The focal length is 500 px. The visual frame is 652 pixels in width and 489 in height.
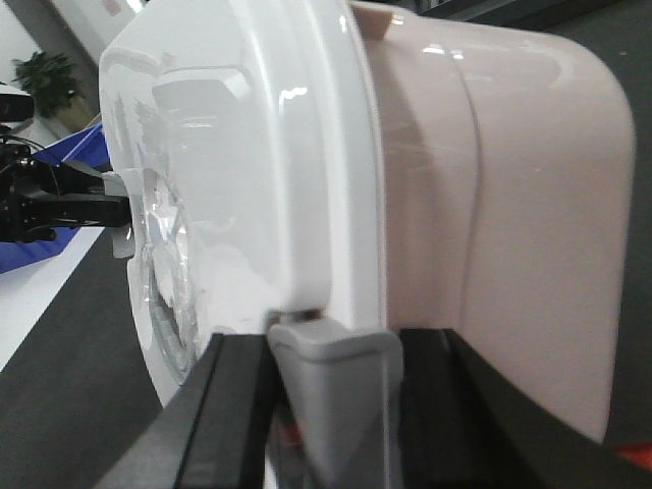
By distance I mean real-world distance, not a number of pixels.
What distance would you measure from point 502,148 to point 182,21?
0.317 feet

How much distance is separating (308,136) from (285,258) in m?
0.024

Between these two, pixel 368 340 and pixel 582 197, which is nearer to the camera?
pixel 368 340

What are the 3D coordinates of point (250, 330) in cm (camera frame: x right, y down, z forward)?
(-1.8, 2.4, 11.9)

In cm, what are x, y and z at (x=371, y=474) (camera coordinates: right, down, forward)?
(0.9, 4.8, 9.9)

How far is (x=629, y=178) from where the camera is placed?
0.121 m

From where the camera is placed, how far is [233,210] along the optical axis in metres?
0.127

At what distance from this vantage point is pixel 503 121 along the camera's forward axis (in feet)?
0.354

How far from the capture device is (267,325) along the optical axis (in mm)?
109

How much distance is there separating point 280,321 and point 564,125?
0.244ft

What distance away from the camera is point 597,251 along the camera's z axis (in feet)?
0.410

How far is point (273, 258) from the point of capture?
105 mm

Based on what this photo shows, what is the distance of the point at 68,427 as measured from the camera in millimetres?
587

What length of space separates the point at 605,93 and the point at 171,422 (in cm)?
11.1

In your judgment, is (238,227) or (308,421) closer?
(308,421)

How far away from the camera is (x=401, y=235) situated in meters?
0.105

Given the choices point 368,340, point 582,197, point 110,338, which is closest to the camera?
point 368,340

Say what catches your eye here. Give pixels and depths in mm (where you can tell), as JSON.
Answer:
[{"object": "bin", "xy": [509, 184], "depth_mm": 111}, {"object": "grey handle", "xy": [336, 397], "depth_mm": 91}, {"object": "potted plant", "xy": [45, 76]}]
